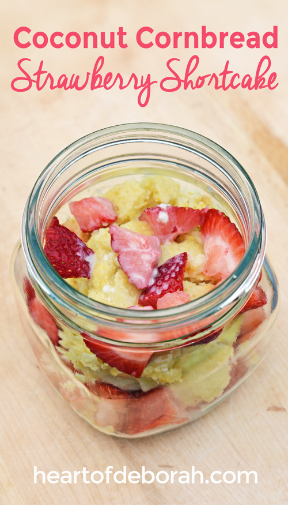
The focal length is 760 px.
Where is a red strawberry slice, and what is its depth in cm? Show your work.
Location: (137, 409)
Edges: (102, 408), (186, 412)
Span in the image = sqrt((186 - 102)^2 + (412 - 408)^2) = 84 px
True span ≈ 3.1 cm
Depth = focal length * true span / span in the image = 760 * 3.1 / 84 = 28.0 cm
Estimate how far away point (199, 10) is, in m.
0.401
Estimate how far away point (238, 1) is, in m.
0.401
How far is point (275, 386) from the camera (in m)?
0.312
